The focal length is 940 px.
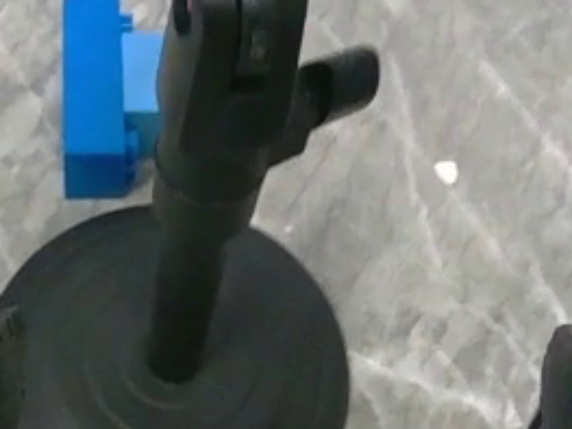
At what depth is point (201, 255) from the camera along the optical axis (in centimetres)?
20.6

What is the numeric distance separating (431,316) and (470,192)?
0.056 meters

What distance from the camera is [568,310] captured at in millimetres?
343

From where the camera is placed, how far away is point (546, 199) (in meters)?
0.364

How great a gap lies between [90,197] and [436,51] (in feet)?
0.511

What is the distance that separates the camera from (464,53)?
0.390m

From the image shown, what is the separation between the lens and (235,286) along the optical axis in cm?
30.7

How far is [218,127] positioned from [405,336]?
18.6cm

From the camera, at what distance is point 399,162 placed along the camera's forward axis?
1.175 ft

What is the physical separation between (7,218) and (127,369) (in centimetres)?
7.2

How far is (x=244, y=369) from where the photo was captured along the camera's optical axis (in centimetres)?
29.3

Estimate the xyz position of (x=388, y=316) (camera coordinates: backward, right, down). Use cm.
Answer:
(-32.8, 3.6, 3.6)

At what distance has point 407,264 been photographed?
0.339m

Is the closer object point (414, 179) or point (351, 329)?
point (351, 329)

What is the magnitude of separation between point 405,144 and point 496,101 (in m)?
0.048

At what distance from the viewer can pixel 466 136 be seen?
371 mm

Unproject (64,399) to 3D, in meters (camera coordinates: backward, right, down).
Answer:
(-0.277, -0.065, 0.054)

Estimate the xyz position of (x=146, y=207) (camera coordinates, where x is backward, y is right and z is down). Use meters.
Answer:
(-0.321, -0.047, -0.002)

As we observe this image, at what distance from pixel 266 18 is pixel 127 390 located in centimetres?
16.8
